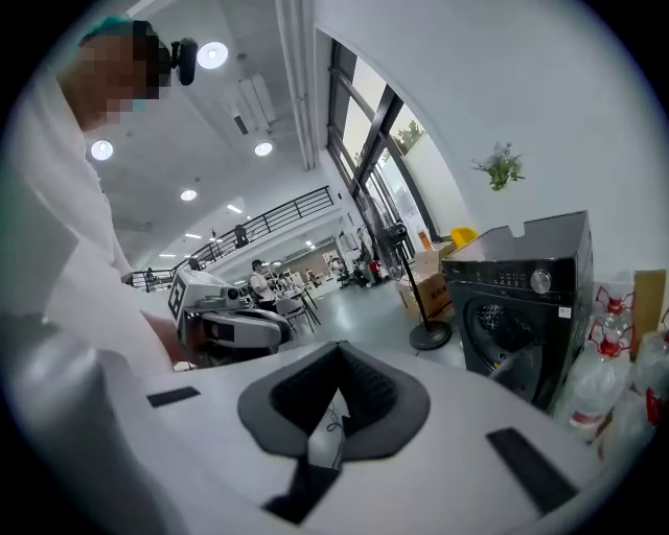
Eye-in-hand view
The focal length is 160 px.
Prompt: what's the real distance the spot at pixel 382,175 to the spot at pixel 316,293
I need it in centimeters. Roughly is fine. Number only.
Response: 416

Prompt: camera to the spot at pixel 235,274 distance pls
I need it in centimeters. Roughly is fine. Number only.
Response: 517

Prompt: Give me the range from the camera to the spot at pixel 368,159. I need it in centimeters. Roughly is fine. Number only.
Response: 276

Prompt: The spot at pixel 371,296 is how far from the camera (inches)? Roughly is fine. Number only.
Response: 130

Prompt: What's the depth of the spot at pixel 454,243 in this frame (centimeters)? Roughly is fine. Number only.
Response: 154

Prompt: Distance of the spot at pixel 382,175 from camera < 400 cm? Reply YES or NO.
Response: YES.

